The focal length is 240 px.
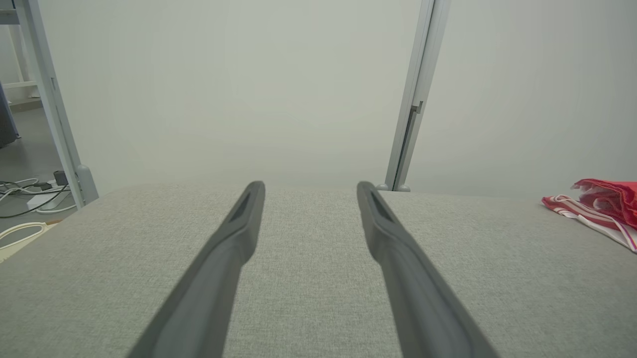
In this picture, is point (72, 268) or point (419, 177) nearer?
point (72, 268)

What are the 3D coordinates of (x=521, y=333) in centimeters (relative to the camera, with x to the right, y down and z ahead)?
(18.8, 14.9, 21.6)

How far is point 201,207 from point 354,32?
21.34 inches

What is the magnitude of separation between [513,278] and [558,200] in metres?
0.291

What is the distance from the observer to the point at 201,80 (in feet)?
2.171

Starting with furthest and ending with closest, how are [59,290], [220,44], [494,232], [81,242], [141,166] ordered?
[141,166] → [220,44] → [494,232] → [81,242] → [59,290]

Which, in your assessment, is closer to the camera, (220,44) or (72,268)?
(72,268)

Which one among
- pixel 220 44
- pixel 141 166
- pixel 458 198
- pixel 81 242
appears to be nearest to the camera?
pixel 81 242

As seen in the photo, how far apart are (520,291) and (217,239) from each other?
1.082 feet

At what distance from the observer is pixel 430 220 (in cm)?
37.7

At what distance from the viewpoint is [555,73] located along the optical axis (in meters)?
0.644

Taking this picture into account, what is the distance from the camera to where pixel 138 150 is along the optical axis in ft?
2.464

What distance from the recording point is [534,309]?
0.238m

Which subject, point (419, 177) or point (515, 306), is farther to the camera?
point (419, 177)

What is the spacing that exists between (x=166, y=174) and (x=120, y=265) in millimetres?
592

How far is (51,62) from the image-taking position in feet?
2.108

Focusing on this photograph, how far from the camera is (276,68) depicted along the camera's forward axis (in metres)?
0.648

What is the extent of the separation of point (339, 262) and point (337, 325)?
2.97 inches

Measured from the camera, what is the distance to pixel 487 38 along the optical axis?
0.611 m

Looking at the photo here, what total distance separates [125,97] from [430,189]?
96.2cm

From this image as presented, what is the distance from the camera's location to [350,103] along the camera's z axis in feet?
2.246

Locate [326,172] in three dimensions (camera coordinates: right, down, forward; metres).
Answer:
(0.028, 0.000, 0.774)

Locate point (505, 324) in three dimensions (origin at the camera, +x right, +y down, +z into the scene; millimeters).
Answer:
(178, 145, 224)
